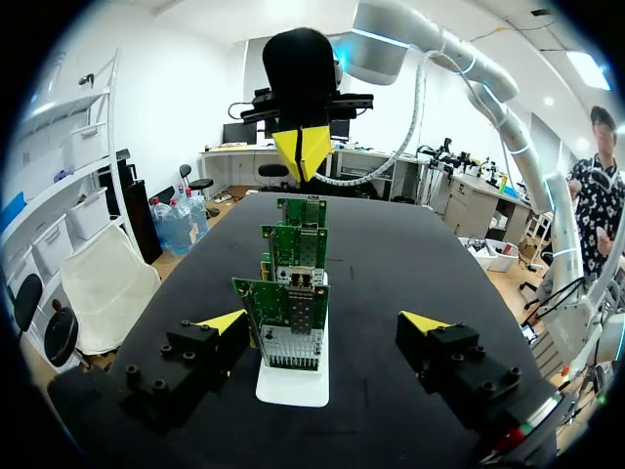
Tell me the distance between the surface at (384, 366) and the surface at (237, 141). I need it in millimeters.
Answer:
3409 millimeters
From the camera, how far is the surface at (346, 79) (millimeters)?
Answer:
2223 millimeters
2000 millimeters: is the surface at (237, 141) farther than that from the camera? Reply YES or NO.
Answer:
YES
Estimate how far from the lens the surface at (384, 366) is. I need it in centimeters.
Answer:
21.1 centimeters
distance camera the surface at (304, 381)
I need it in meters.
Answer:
0.190 meters
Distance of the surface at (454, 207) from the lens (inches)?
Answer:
69.7 inches
